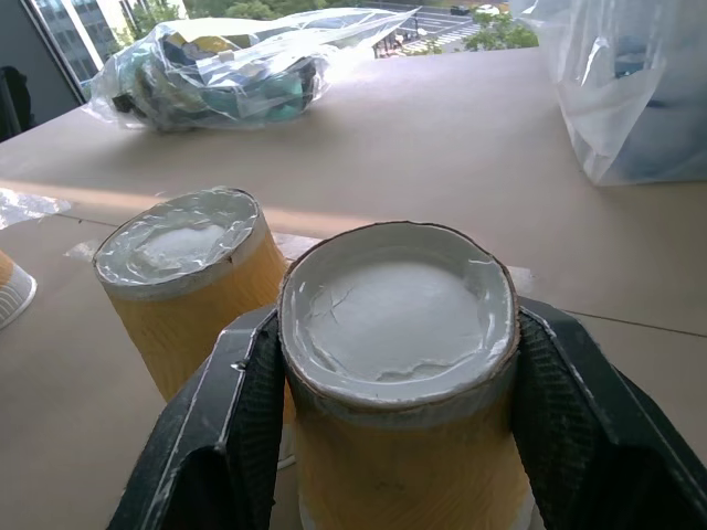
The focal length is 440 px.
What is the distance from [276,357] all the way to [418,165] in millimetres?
242

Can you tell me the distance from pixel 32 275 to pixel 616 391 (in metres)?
0.361

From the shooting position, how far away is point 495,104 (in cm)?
35.3

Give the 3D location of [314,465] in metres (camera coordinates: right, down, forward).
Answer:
(-0.007, 0.041, 0.090)

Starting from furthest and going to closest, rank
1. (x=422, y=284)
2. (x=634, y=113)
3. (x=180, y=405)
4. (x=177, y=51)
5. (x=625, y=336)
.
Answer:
(x=177, y=51) > (x=634, y=113) > (x=625, y=336) > (x=422, y=284) > (x=180, y=405)

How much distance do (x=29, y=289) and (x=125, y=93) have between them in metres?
0.266

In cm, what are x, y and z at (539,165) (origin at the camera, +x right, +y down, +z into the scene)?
(11.8, -6.2, 26.7)

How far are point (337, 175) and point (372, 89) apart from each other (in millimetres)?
172

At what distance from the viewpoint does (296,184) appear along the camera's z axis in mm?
325

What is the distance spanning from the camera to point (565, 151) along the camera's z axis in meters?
0.273

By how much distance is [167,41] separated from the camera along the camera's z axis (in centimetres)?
43.7

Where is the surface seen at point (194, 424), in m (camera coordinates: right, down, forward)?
(-0.022, 0.023, 0.062)

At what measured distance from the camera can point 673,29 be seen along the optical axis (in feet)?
0.679

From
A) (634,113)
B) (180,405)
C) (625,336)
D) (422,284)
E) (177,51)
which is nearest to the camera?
(180,405)

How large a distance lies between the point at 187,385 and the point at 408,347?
39 mm

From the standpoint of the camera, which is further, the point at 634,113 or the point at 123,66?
the point at 123,66

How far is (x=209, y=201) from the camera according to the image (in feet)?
0.486

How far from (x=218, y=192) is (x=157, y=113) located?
0.394 meters

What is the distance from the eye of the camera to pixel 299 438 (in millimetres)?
91

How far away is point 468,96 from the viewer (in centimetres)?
37.8

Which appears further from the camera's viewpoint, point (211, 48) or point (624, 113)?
point (211, 48)

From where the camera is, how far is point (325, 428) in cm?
8.0

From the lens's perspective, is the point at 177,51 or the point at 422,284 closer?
the point at 422,284
